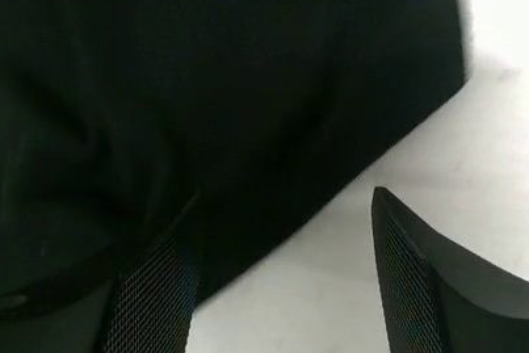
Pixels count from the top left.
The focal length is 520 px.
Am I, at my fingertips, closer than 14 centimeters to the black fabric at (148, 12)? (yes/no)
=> yes
